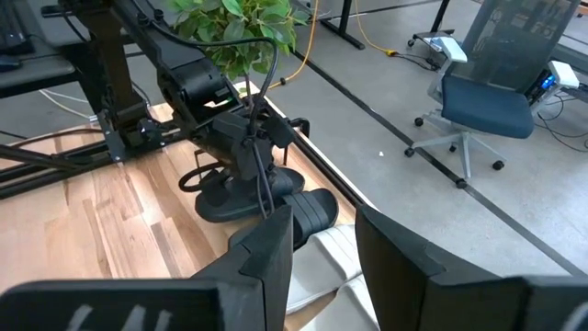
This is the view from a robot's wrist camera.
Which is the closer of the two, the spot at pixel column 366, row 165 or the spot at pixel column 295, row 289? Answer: the spot at pixel column 295, row 289
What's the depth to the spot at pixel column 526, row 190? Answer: about 7 ft
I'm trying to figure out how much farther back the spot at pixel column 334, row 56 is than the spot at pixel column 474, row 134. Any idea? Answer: about 3 ft
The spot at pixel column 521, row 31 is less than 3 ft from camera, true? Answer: no
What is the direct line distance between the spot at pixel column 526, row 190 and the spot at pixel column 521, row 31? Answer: about 3 ft
